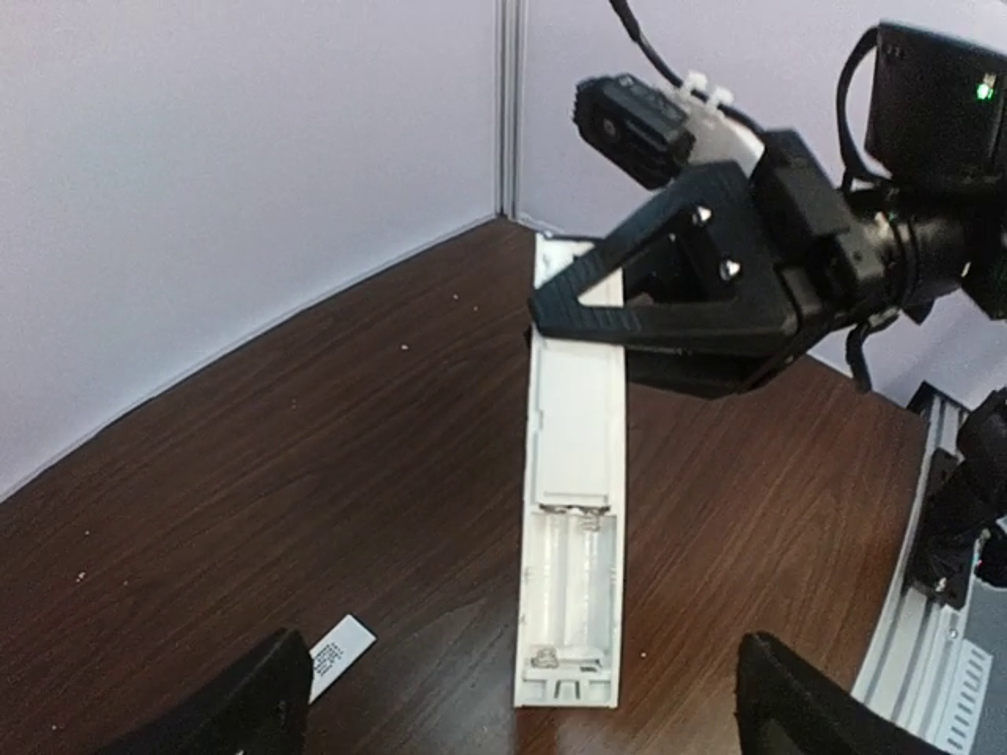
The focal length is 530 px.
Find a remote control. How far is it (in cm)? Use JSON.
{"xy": [570, 472], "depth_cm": 15.1}
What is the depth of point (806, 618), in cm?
34.6
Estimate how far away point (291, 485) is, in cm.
43.7
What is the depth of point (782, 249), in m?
0.148
